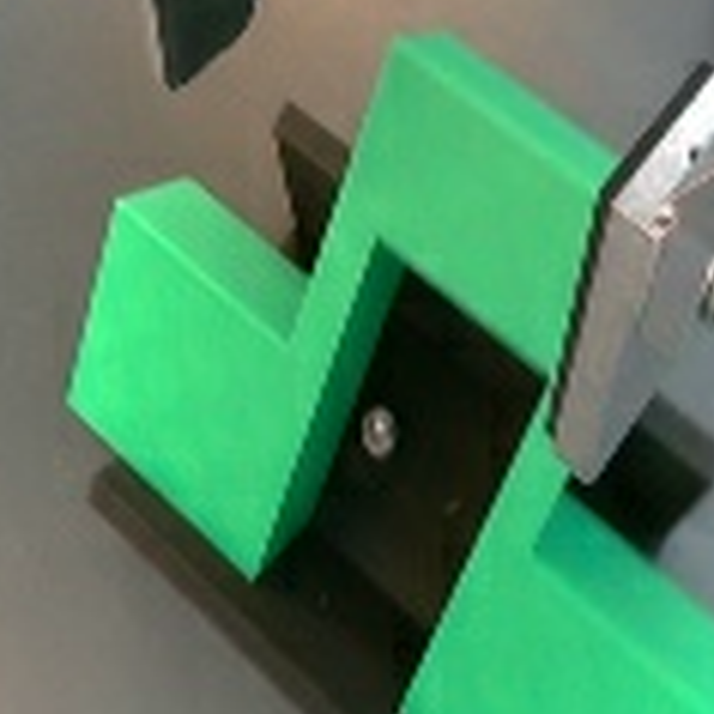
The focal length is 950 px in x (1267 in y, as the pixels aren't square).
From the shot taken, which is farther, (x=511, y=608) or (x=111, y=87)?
(x=111, y=87)

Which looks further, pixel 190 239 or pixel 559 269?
pixel 190 239

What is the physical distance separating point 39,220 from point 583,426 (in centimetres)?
20.7

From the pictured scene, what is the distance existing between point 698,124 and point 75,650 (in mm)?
200

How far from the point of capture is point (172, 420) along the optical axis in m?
0.22

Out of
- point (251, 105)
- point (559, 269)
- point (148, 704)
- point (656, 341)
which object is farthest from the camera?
point (251, 105)

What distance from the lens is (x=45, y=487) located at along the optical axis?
26.3cm

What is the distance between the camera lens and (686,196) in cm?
10.0

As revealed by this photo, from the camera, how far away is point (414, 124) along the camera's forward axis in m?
0.18

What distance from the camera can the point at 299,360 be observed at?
0.20 m

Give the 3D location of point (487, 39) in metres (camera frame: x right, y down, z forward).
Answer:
(0.039, -0.072, 0.289)

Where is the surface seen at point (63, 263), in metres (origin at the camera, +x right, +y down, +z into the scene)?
(-0.087, -0.021, 0.279)

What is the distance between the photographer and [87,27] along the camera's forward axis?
29.9 centimetres

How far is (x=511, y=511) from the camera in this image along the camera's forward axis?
0.19 meters

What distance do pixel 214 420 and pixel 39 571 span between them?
0.07 metres

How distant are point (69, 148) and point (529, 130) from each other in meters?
0.17

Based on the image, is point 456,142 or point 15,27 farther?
point 15,27

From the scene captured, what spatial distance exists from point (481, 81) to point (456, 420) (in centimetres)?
8.6

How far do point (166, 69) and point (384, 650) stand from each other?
0.12m

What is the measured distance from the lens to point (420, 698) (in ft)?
0.68

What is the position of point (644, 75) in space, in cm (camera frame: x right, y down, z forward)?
(8.5, -6.2, 28.2)

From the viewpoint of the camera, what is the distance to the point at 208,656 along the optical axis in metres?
0.25

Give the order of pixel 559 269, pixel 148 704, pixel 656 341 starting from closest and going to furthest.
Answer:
pixel 656 341 → pixel 559 269 → pixel 148 704
